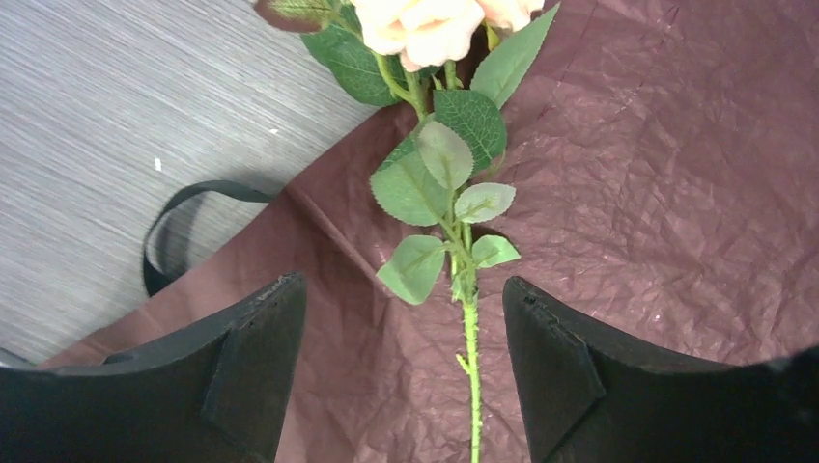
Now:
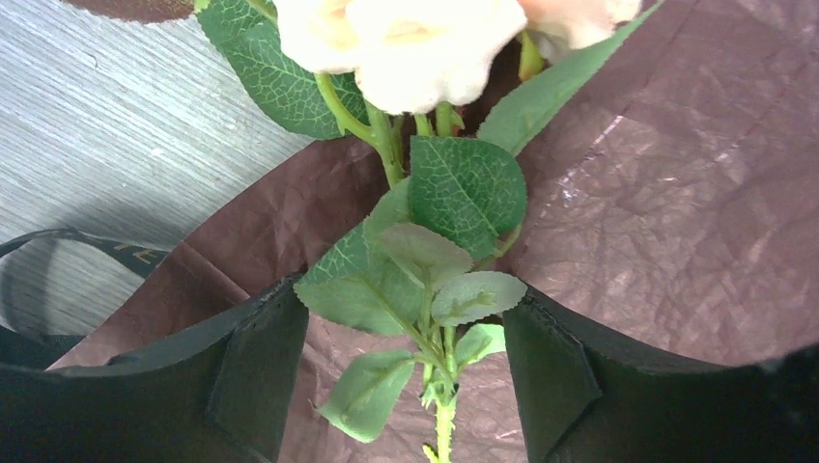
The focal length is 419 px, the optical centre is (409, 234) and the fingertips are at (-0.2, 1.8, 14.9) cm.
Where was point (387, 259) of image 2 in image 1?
[423, 164]
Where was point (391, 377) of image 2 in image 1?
[429, 260]
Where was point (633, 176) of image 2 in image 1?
[576, 120]
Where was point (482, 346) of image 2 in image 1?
[492, 254]
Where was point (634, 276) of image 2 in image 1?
[591, 193]
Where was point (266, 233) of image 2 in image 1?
[342, 177]
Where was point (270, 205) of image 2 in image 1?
[346, 158]
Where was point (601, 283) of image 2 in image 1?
[569, 201]
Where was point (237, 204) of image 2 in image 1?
[324, 158]
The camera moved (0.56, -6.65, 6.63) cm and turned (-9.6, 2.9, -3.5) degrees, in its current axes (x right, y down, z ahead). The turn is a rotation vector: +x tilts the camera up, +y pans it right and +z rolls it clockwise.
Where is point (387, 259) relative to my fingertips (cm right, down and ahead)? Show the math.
Same point in image 1: (423, 164)
Lens distortion: small
Without the rotation = (423, 164) rotated by (9.6, -2.9, 3.5) degrees = (409, 90)
Parallax in y = 90 − 259 = -169 px
Pixels from centre = 90 − 234 = -144 px
Depth = (focal length × move down − pixels from centre × move ahead) / parallax = (419 × (-6.65) − (-144) × 6.63) / (-169) = (-2786.35 − (-954.72)) / (-169) = -1831.63 / (-169) = 10.8 cm
Right of the camera = (x − centre x) × depth / focal length = (387 − 409) × 10.8 / 419 = -0.6 cm
Down from the camera = (y − centre y) × depth / focal length = (259 − 234) × 10.8 / 419 = 0.6 cm
From the fingertips = (right, down, depth) − fingertips = (-0.6, 0.6, 10.8) − (-0.2, 1.8, 14.9) = (-0.4, -1.2, -4.1) cm
Is that point where the fingertips would close? no
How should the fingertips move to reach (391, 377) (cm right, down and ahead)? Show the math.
Same point in image 1: (429, 260)
Lens distortion: small
Without the rotation = (429, 260) rotated by (9.6, -2.9, 3.5) degrees = (408, 190)
Parallax in y = 190 − 377 = -187 px
Pixels from centre = 190 − 234 = -44 px
Depth = (focal length × move down − pixels from centre × move ahead) / parallax = (419 × (-6.65) − (-44) × 6.63) / (-187) = (-2786.35 − (-291.72)) / (-187) = -2494.63 / (-187) = 13.3 cm
Right of the camera = (x − centre x) × depth / focal length = (391 − 409) × 13.3 / 419 = -0.6 cm
Down from the camera = (y − centre y) × depth / focal length = (377 − 234) × 13.3 / 419 = 4.5 cm
From the fingertips = (right, down, depth) − fingertips = (-0.6, 4.5, 13.3) − (-0.2, 1.8, 14.9) = (-0.4, 2.7, -1.6) cm
Is that point where the fingertips would close? maybe
